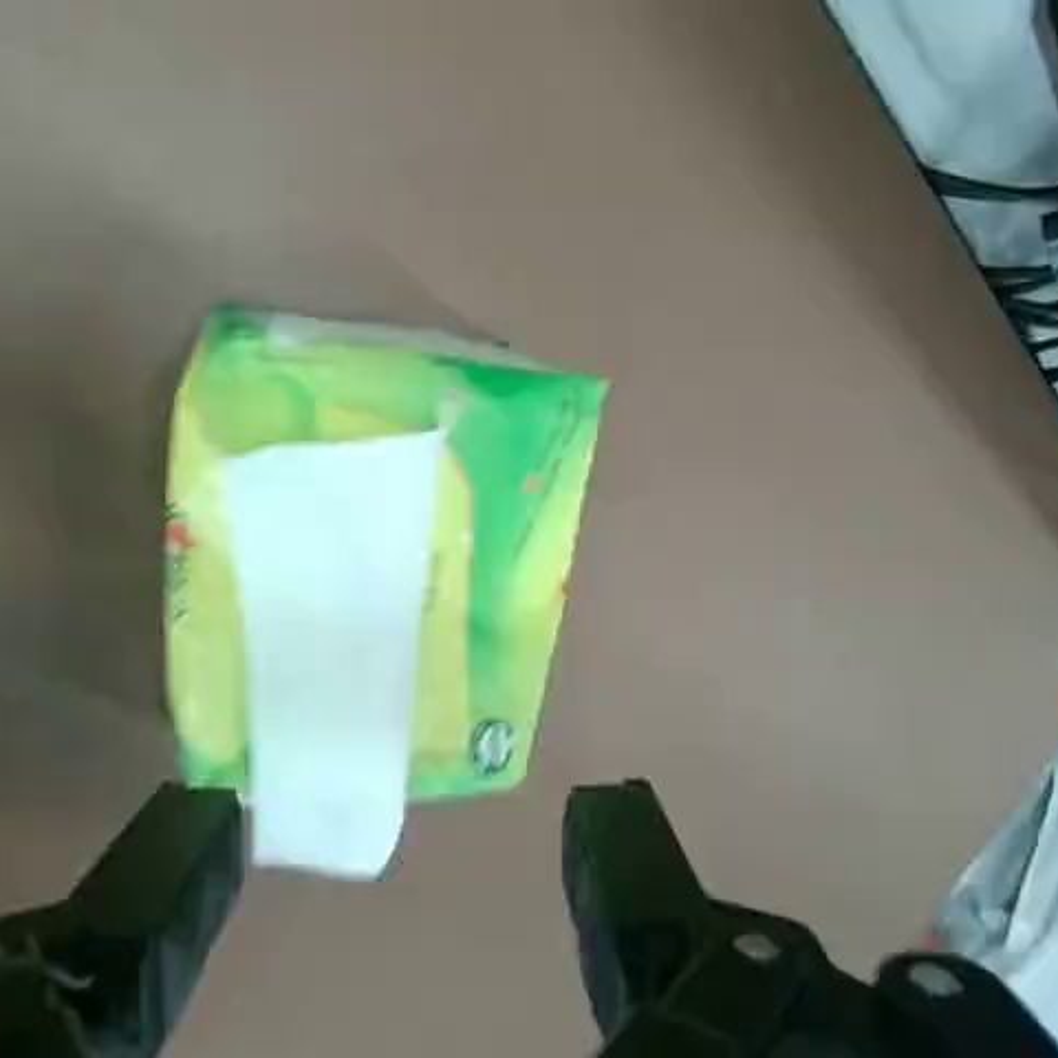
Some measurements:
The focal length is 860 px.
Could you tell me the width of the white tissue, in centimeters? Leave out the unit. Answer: 4.5
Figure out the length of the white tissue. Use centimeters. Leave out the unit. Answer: 11.1
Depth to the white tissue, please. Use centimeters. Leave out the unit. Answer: 21.0
